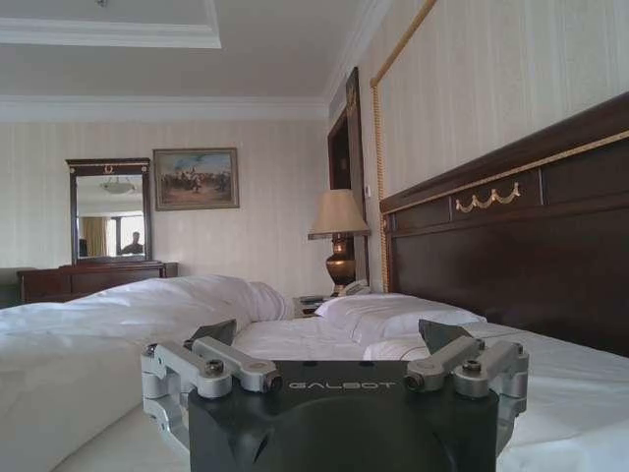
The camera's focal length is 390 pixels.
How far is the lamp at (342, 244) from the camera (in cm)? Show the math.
Real size: about 57.9 cm
Edges: (322, 194), (355, 274)
Size in pixels = sqrt((355 - 322)^2 + (274 - 194)^2) = 87 px
Distance = focal length * real size / size in pixels = 390 * 57.9 / 87 = 259.6 cm
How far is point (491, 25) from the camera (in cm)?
125.4
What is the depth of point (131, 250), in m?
3.625
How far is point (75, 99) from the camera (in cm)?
359.4
